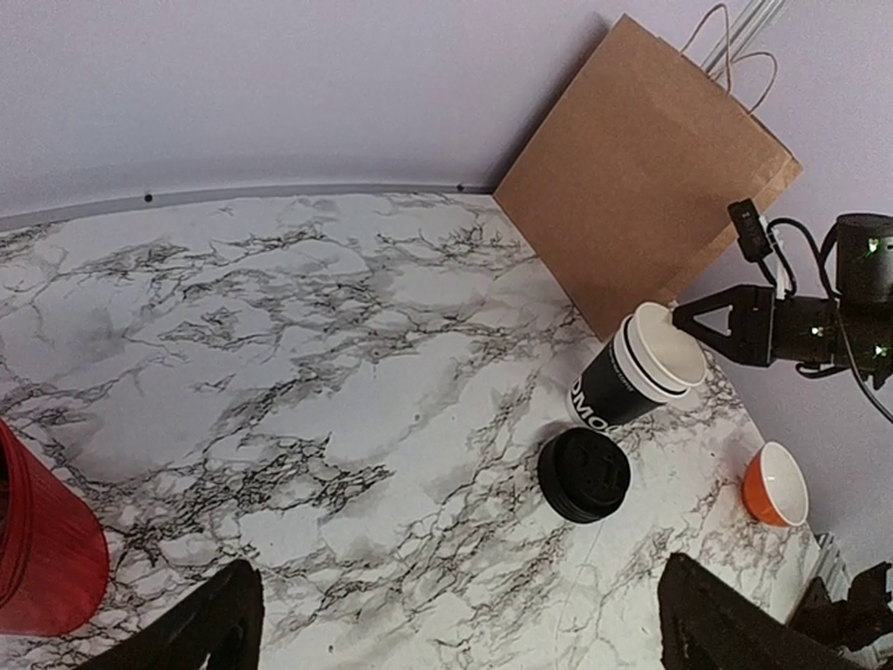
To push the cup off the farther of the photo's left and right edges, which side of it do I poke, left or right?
Right

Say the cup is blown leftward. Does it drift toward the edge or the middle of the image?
The middle

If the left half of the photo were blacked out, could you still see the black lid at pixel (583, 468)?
Yes

